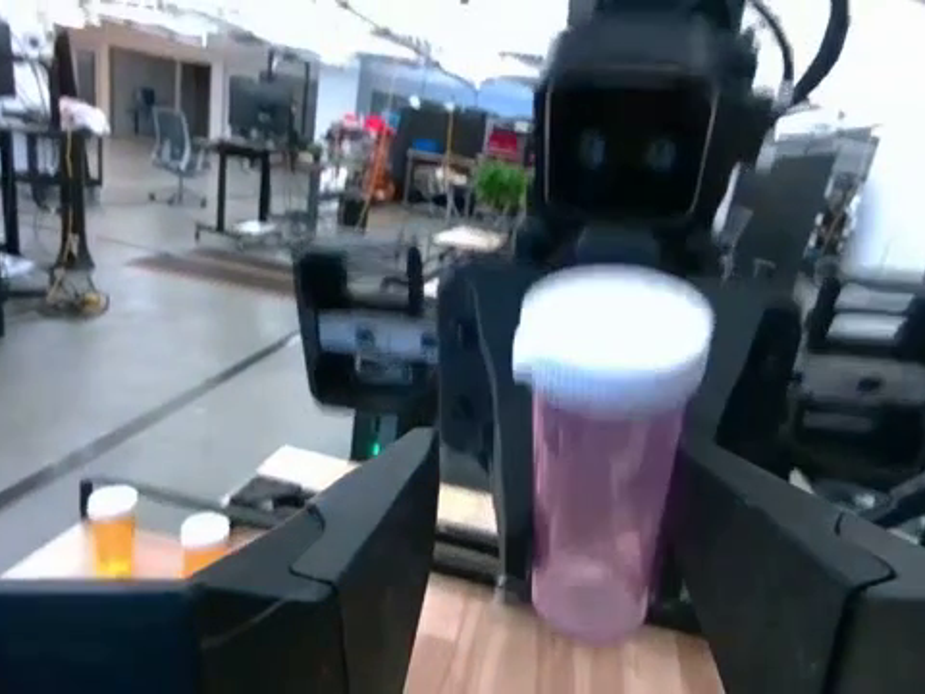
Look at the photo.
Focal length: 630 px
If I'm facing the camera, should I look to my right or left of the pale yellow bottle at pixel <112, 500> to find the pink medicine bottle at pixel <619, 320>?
left

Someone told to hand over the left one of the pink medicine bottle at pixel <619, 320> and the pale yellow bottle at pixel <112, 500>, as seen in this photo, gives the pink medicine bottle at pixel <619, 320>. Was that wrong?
yes

